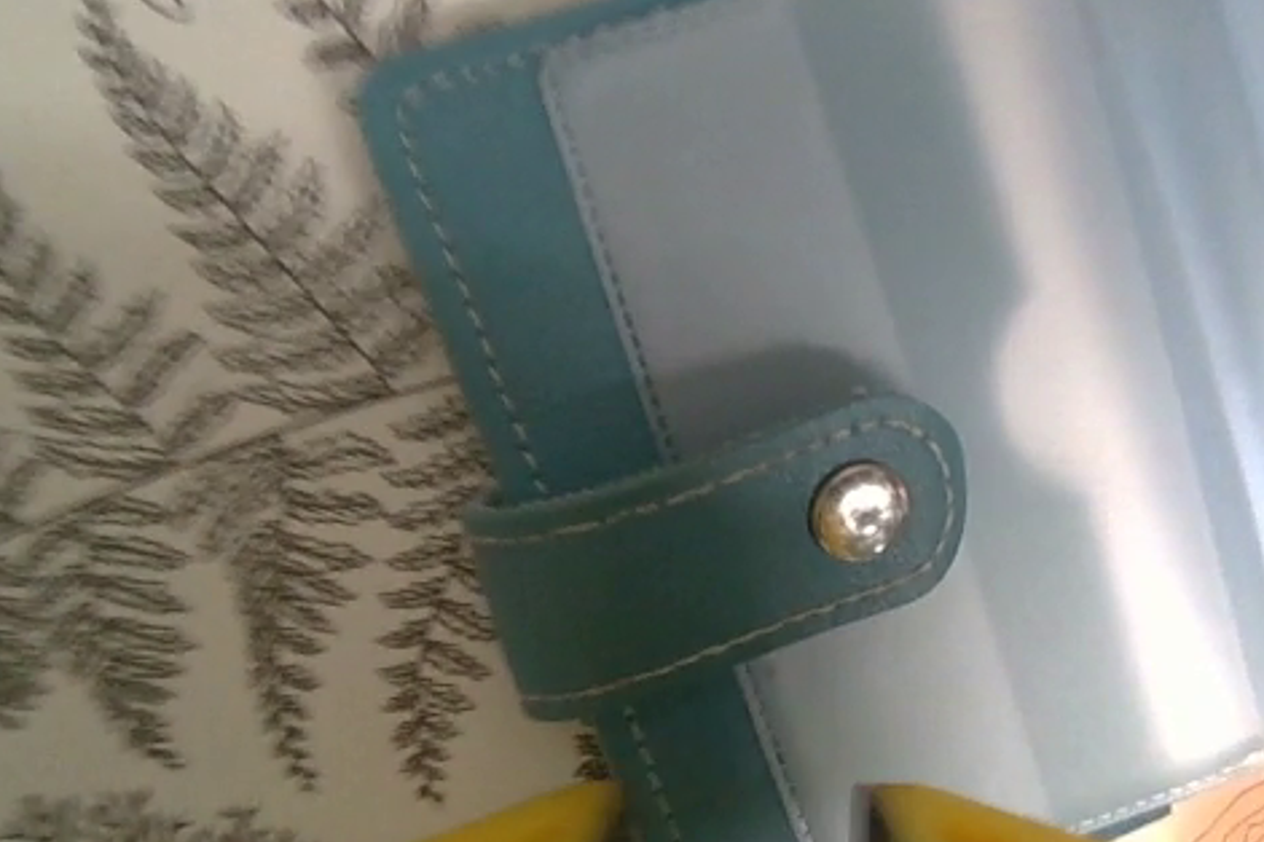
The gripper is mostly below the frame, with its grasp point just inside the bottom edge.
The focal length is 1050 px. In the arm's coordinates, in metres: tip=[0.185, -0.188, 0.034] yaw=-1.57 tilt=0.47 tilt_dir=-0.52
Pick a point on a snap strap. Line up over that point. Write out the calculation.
Snap strap: at (664, 575)
Spot straight below the gripper: (716, 778)
Error right in the image ≈ -0.006 m
Error up in the image ≈ 0.023 m
Image right, in the arm's axes = (cos(yaw), sin(yaw)) = (cos(-1.57), sin(-1.57)) = (0.001, -1.000)
Image up, in the arm's axes = (-sin(yaw), cos(yaw)) = (1.000, 0.001)
Move = error right × image right + error up × image up = -0.006 × (0.001, -1.000) + 0.023 × (1.000, 0.001) = (0.023, 0.006) m
New position = tip + move = (0.185, -0.188) + (0.023, 0.006) = (0.208, -0.182) m
Distance to move = √(0.023² + 0.006²) = 0.024 m
Lined up before moving (within 0.02 m)? 0.024 ≥ 0.02, so no
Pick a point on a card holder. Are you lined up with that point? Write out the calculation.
Card holder: at (1082, 207)
Spot straight below the gripper: (716, 778)
Error right in the image ≈ 0.039 m
Error up in the image ≈ 0.059 m
Image right, in the arm's axes = (cos(yaw), sin(yaw)) = (cos(-1.57), sin(-1.57)) = (0.001, -1.000)
Image up, in the arm's axes = (-sin(yaw), cos(yaw)) = (1.000, 0.001)
Move = error right × image right + error up × image up = 0.039 × (0.001, -1.000) + 0.059 × (1.000, 0.001) = (0.059, -0.039) m
New position = tip + move = (0.185, -0.188) + (0.059, -0.039) = (0.244, -0.227) m
Distance to move = √(0.059² + (-0.039)²) = 0.071 m
Lined up (within 0.02 m)? 0.071 ≥ 0.02, so no
